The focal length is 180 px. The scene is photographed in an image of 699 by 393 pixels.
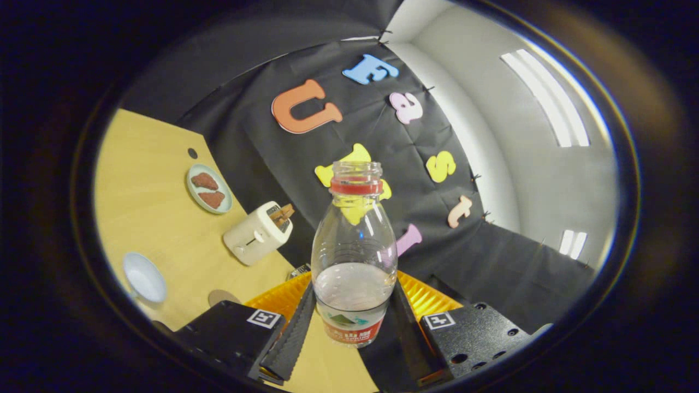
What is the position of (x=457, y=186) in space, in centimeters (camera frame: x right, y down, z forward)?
(74.4, -13.3, 114.9)

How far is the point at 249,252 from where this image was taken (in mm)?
404

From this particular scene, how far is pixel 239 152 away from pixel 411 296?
2.806ft

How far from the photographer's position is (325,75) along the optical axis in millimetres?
733

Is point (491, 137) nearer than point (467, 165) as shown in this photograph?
No

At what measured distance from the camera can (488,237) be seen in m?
1.110

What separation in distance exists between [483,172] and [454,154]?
517 millimetres

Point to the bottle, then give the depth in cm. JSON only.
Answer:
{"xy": [354, 256], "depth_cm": 9.8}

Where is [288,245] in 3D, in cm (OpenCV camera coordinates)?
(-31.2, 22.7, 77.4)

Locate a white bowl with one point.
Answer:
(144, 278)

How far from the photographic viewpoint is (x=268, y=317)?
62 millimetres

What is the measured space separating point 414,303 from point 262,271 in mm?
540

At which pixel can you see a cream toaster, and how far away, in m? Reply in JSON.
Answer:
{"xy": [256, 233], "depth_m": 0.398}

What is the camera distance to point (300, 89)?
703 millimetres

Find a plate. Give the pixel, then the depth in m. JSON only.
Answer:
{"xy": [208, 188], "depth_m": 0.448}

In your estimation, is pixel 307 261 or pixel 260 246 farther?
pixel 307 261

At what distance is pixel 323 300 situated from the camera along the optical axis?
102mm

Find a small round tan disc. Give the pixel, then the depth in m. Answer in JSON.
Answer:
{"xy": [221, 296], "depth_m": 0.252}

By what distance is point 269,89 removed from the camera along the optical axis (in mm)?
645

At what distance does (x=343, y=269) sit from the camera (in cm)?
9.8

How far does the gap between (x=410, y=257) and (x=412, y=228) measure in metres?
0.223

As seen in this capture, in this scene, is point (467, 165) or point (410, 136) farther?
point (467, 165)
